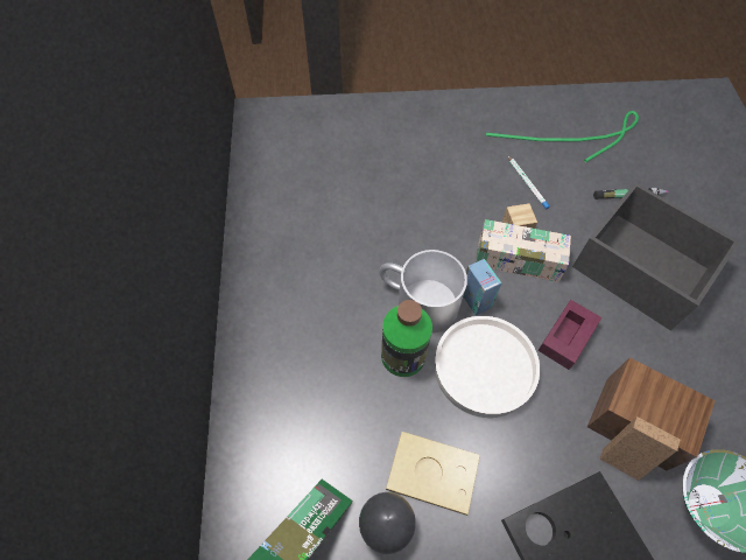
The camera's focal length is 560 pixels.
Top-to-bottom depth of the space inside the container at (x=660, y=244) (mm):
75
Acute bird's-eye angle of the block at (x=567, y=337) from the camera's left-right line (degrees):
53
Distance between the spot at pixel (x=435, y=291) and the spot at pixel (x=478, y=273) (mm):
92
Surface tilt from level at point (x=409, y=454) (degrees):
0
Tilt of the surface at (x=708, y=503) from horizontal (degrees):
0
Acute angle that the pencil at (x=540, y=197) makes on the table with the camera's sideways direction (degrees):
65
